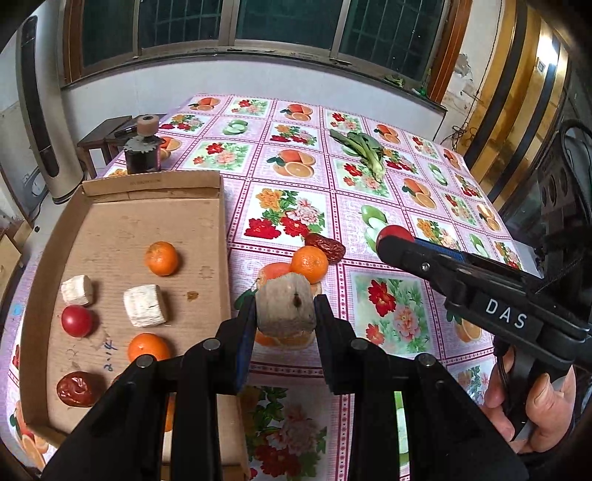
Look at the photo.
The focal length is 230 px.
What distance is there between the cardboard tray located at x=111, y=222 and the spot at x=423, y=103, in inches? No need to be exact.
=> approx. 61 in
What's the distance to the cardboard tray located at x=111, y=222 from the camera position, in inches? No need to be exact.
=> approx. 9 in
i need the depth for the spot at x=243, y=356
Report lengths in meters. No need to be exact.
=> approx. 0.08 m
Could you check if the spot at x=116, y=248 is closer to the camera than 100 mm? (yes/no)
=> no
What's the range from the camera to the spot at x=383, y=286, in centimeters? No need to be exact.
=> approx. 24 cm
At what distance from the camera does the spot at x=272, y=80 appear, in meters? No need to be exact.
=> approx. 1.04 m
